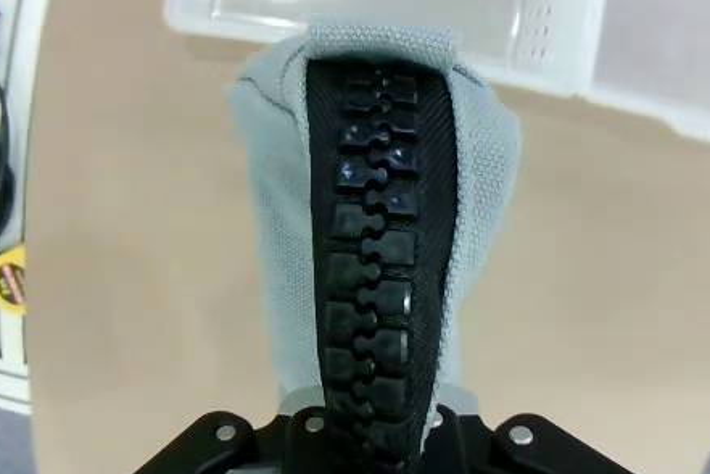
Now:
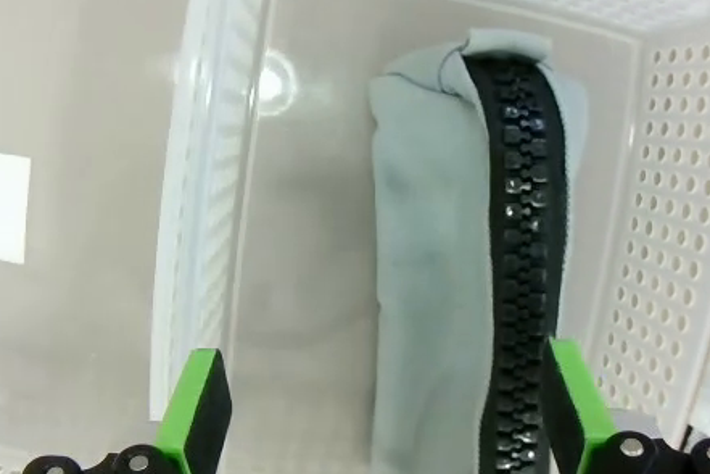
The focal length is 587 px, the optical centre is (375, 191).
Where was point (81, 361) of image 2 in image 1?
out of view
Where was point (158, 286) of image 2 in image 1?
out of view
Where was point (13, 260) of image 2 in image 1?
out of view
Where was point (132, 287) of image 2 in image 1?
out of view
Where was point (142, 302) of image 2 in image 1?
out of view
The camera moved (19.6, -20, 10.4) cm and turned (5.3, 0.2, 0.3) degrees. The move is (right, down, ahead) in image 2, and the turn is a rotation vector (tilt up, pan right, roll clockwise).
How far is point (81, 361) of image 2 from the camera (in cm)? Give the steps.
Same point in image 1: out of view, so can't triangulate
Depth ≈ 25.0 cm
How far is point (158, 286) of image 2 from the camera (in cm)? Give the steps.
Same point in image 1: out of view, so can't triangulate
Depth ≈ 18.2 cm
